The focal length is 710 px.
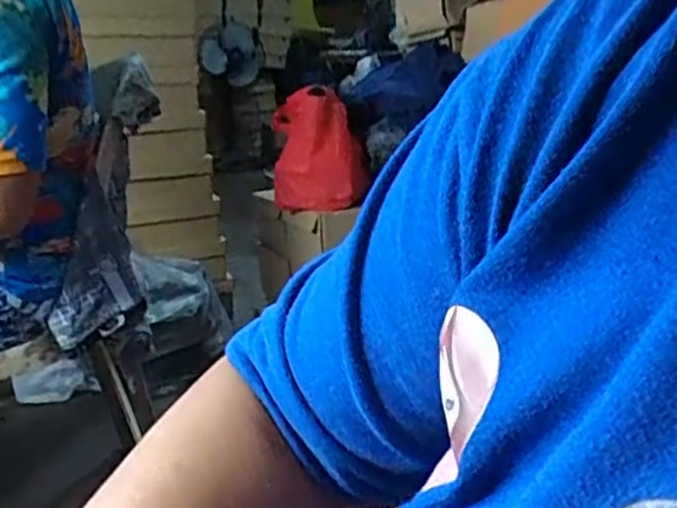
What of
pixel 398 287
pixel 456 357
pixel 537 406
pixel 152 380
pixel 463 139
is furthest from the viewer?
pixel 152 380

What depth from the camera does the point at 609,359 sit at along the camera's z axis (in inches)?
6.85

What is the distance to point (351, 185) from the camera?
3.771ft

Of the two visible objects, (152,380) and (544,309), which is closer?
(544,309)

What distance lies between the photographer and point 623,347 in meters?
0.173

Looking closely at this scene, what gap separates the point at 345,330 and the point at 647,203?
0.398ft

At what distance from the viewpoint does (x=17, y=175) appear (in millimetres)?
789

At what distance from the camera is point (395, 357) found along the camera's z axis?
0.254 metres

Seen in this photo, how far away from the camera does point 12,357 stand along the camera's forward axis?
0.941m

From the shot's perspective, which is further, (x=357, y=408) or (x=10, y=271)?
(x=10, y=271)

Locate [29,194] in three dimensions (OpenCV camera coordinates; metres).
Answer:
(-0.363, -0.070, 0.839)

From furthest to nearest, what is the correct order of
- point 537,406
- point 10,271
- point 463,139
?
point 10,271, point 463,139, point 537,406

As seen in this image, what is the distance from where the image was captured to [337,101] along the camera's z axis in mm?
1112

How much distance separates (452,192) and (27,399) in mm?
1581

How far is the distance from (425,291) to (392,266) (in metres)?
0.018

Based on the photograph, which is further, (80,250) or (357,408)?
(80,250)

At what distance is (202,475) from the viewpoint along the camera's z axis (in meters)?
0.277

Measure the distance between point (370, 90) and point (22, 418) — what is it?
104.8 centimetres

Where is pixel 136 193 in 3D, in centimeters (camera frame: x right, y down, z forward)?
(-48.6, -14.5, 171.1)

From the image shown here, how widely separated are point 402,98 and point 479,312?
1070mm

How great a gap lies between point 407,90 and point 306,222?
0.314 m

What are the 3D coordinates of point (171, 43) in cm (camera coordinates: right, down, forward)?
(-44.6, -56.3, 190.4)

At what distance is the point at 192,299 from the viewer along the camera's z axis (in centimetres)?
171.8
